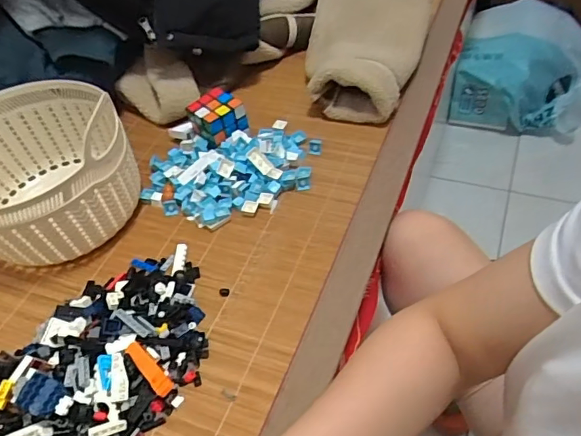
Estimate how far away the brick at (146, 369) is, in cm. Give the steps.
Edges: (130, 343), (169, 394)
Actual span ≈ 6.2 cm
Apparent span = √((169 - 130)² + (394 - 343)²) = 64 px
Focal length ≈ 490 px
Distance from the camera = focal length × actual span / apparent span = 490 × 6.2 / 64 = 47.5 cm
